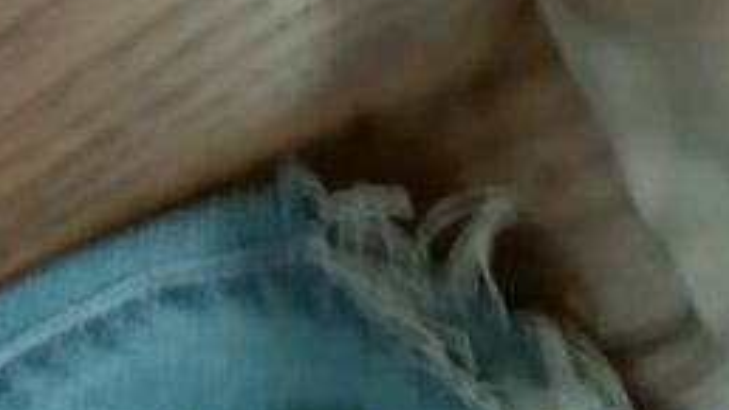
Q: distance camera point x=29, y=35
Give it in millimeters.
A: 136 mm.
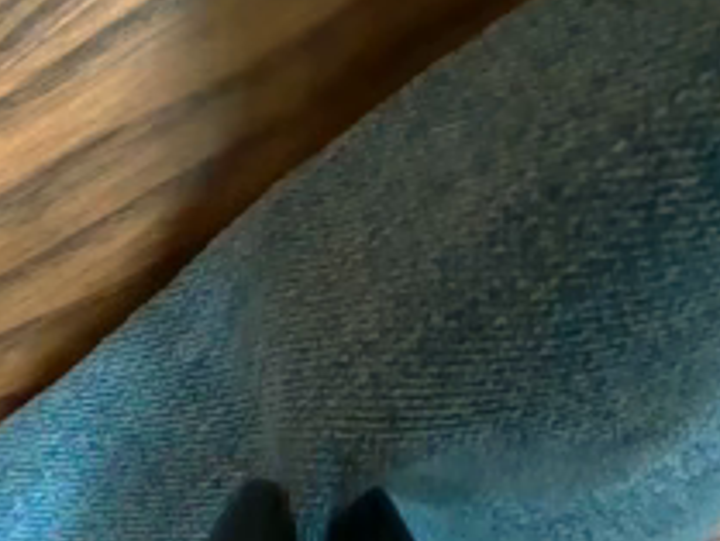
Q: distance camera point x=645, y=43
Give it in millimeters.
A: 107 mm.
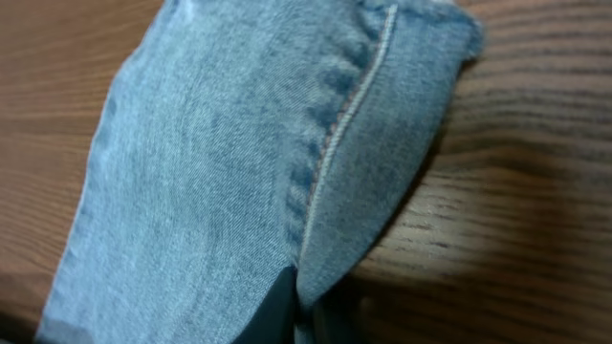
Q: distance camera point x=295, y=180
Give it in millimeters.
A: 99 mm.
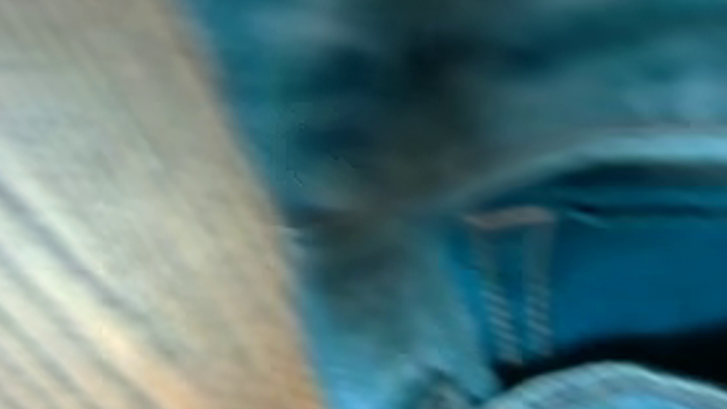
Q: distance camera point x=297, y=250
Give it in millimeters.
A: 160 mm.
